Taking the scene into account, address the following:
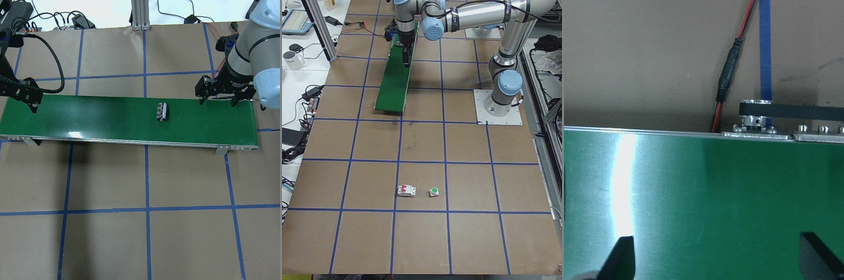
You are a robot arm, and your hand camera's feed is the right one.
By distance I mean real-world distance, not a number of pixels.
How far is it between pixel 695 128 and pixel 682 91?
0.128 feet

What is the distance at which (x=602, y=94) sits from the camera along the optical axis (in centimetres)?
27.7

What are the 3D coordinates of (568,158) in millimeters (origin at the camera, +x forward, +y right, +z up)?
(216, -110, -15)

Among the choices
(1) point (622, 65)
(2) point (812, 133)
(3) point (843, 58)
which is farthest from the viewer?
(1) point (622, 65)

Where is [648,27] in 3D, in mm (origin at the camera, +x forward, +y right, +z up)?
(262, -55, 111)

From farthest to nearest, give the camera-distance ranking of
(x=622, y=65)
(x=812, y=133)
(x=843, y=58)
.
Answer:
1. (x=622, y=65)
2. (x=843, y=58)
3. (x=812, y=133)

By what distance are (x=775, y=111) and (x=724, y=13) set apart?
0.365 feet

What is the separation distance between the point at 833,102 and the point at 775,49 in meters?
0.074

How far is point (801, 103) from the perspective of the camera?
0.258 m

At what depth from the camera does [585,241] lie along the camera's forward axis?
0.733 ft

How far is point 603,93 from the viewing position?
0.907 ft

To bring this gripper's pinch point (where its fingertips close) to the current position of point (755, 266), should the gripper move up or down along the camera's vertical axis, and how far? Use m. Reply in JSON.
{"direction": "down", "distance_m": 0.039}

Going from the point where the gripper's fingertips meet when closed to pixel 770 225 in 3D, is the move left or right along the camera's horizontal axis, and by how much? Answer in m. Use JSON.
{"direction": "right", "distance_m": 0.044}

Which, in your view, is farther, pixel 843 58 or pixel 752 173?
pixel 843 58

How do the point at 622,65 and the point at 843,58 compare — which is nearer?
the point at 843,58

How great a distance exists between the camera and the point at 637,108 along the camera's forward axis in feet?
0.901

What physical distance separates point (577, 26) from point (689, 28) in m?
0.116

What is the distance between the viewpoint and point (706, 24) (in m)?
0.256

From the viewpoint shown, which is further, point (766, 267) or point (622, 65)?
point (622, 65)

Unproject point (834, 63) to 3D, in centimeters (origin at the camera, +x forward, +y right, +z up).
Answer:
(25.0, 12.0, 7.0)

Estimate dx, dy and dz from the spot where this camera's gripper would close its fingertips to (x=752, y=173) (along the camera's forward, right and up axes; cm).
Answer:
(4.0, 2.9, 3.5)

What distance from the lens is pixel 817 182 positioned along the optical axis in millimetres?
197

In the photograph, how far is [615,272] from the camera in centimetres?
11.1

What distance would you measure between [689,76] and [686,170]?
104 millimetres

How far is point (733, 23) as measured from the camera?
253mm

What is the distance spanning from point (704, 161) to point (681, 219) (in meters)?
0.050

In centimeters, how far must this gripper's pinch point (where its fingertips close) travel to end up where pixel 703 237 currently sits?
5.5
